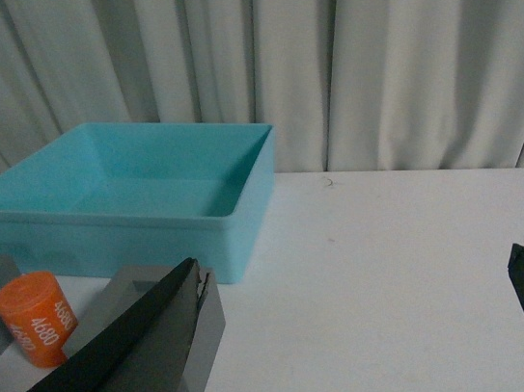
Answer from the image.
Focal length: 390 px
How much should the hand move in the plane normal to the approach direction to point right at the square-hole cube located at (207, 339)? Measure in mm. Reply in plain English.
To line the gripper up with the square-hole cube located at (207, 339) in its own frame, it should move 100 mm to the left and 236 mm down.
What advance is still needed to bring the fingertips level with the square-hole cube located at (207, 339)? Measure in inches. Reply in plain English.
Depth-wise, along the approach, the square-hole cube located at (207, 339) lies in front of the fingers by 6.0 in.
